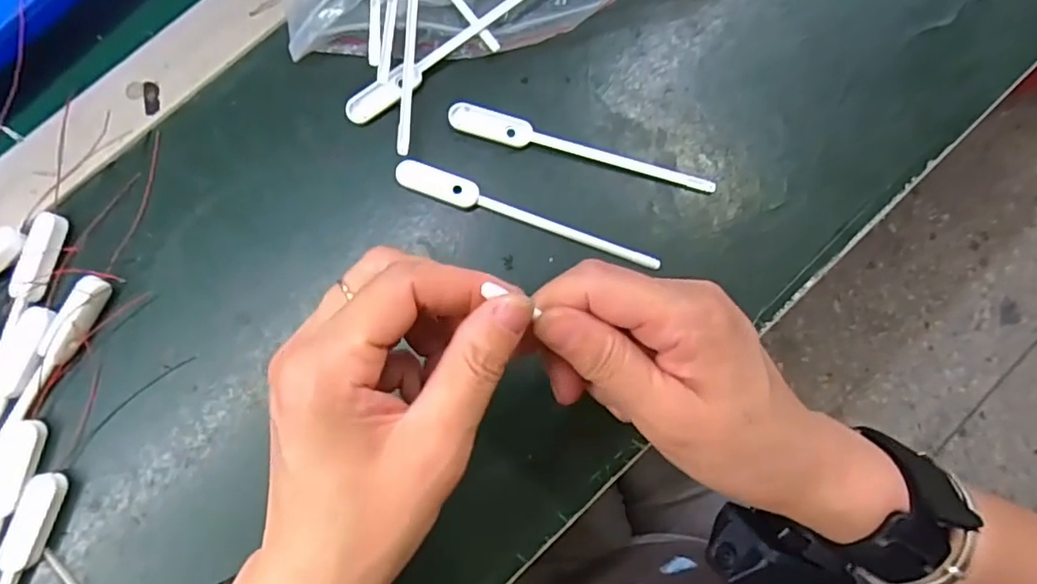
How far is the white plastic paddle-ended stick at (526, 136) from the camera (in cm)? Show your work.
Endpoints: (448, 112), (715, 192)
Real size ≈ 14.8 cm
Size in pixels = √((715 − 448)² + (192 − 112)²) = 279 px
Focal length ≈ 600 px
Distance = focal length × real size ÷ size in pixels = 600 × 14.8 ÷ 279 = 31.8 cm
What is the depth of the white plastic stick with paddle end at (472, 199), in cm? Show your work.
Endpoints: (395, 168), (660, 267)
Real size ≈ 14.9 cm
Size in pixels = √((660 − 395)² + (267 − 168)²) = 283 px
Distance = focal length × real size ÷ size in pixels = 600 × 14.9 ÷ 283 = 31.6 cm
